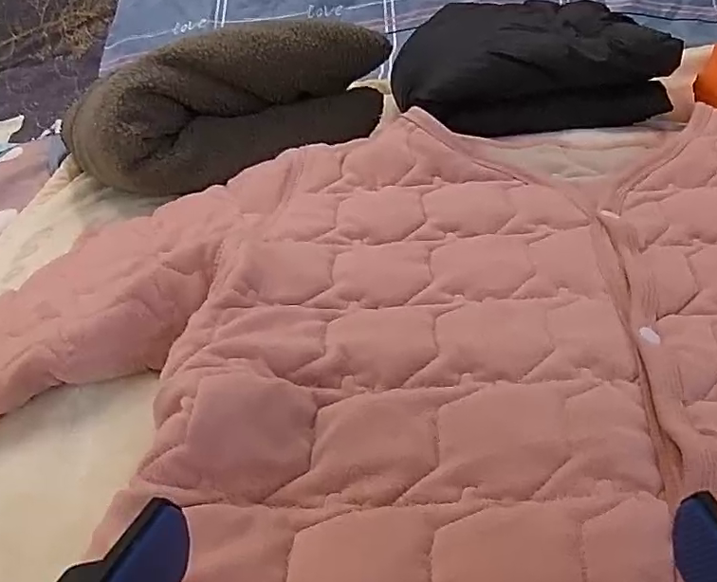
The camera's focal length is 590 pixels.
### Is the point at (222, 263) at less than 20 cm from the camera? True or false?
false

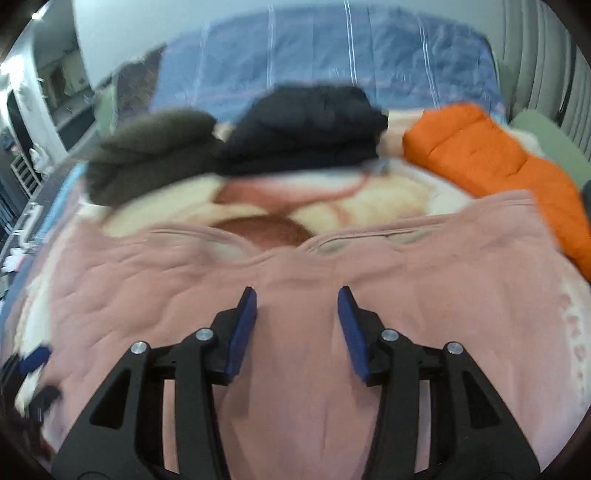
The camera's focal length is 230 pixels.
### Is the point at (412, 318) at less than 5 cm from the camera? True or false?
false

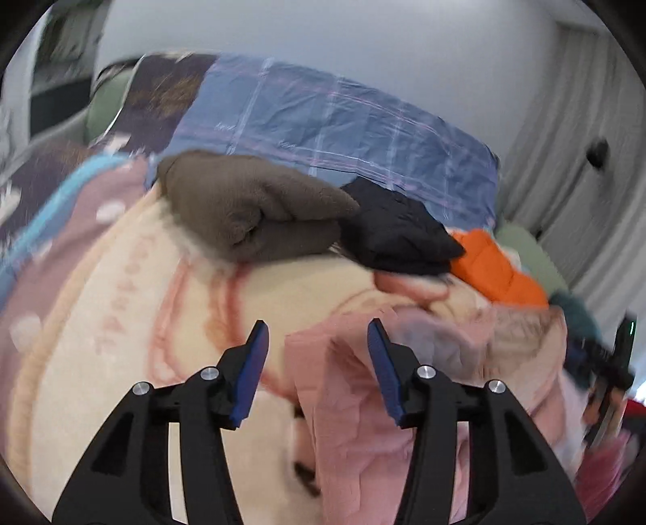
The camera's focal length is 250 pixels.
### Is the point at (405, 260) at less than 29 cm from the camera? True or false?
false

